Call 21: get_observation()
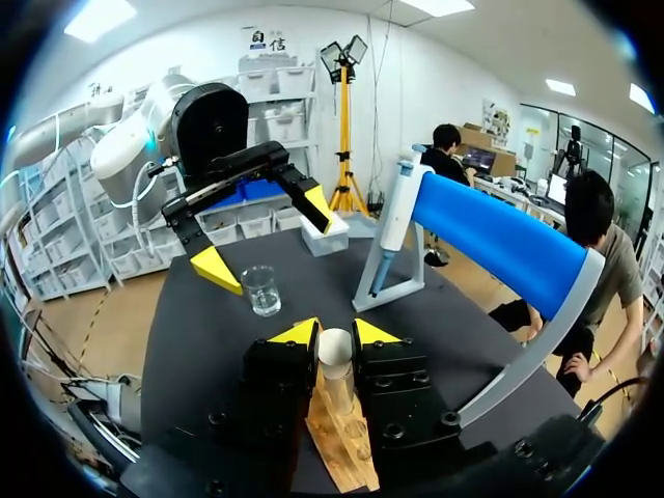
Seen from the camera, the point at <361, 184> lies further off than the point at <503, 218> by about 244 cm.
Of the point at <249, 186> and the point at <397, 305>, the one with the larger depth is the point at <249, 186>.
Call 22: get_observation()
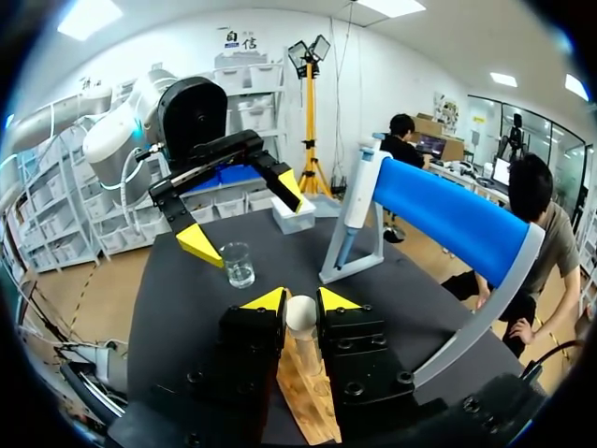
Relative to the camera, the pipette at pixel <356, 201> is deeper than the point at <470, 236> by 13 cm.
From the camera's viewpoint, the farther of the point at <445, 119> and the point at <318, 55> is the point at <445, 119>.
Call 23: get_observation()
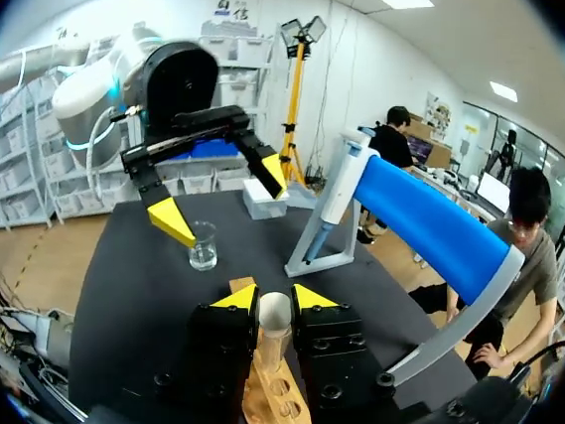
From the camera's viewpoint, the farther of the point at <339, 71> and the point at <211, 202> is the point at <339, 71>.
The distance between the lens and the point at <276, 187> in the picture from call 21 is 167 cm.
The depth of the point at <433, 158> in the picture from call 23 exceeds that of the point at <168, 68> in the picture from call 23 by 234 cm.
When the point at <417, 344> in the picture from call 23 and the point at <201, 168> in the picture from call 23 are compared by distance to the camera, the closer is the point at <417, 344> in the picture from call 23.
